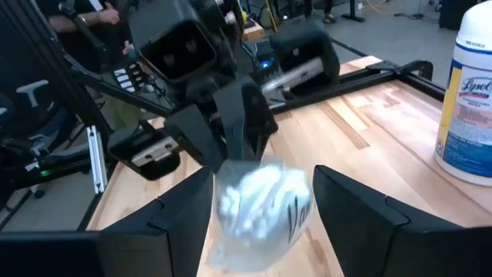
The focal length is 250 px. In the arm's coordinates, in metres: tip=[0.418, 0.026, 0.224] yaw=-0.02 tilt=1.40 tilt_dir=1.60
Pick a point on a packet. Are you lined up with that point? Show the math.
Packet: pixel (261, 204)
Spot straight below the gripper: (269, 180)
Error right in the image ≈ -0.005 m
Error up in the image ≈ -0.009 m
Image right, in the arm's axes = (cos(yaw), sin(yaw)) = (cos(-0.02), sin(-0.02)) = (1.000, -0.020)
Image up, in the arm's axes = (-sin(yaw), cos(yaw)) = (0.020, 1.000)
Move = error right * image right + error up * image up = -0.005 * (1.000, -0.020) + (-0.009) * (0.020, 1.000) = (-0.005, -0.009) m
Goal = tip + move = (0.418, 0.026) + (-0.005, -0.009) = (0.413, 0.017) m
Distance to move = sqrt((-0.005)^2 + (-0.009)^2) = 0.010 m
Lined up (within 0.02 m)? 0.010 < 0.02, so yes
